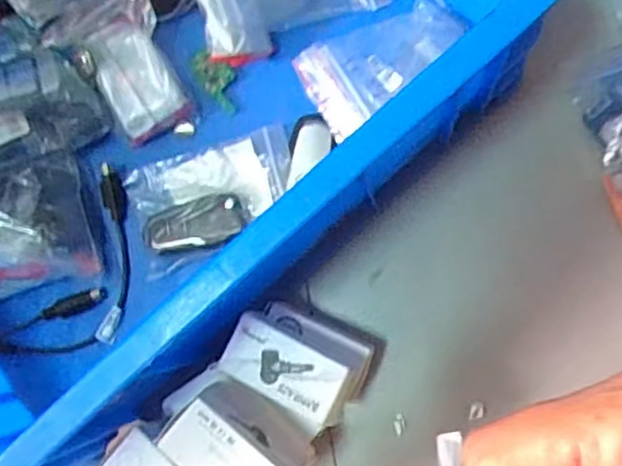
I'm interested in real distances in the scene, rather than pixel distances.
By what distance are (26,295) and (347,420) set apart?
225mm

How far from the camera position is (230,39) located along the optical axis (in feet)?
1.380

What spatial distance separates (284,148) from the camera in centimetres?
42.9

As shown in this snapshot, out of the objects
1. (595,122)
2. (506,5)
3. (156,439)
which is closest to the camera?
(506,5)

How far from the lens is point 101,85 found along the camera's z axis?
44.4 centimetres

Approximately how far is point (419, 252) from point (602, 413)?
0.962ft

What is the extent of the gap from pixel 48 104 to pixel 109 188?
6.7cm

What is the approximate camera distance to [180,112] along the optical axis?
0.442 m

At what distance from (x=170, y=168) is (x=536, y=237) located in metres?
0.247

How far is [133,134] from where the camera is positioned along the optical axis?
17.48 inches

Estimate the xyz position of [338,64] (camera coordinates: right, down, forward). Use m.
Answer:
(0.017, -0.100, 0.391)

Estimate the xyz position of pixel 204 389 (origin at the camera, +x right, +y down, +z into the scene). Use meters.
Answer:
(-0.061, 0.089, 0.373)

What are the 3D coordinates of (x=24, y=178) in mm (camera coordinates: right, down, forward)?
(-186, -35, 426)

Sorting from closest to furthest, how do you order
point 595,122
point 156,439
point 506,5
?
point 506,5
point 156,439
point 595,122

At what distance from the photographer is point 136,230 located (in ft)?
1.465

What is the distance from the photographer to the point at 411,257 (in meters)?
0.433

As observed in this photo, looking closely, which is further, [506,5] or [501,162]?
[501,162]

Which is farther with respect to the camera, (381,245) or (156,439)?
(381,245)

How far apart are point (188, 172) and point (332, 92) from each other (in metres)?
0.116

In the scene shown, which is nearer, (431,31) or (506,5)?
(506,5)

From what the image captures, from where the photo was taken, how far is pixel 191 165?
0.443 m

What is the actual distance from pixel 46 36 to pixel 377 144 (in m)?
0.285

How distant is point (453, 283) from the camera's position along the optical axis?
0.434m
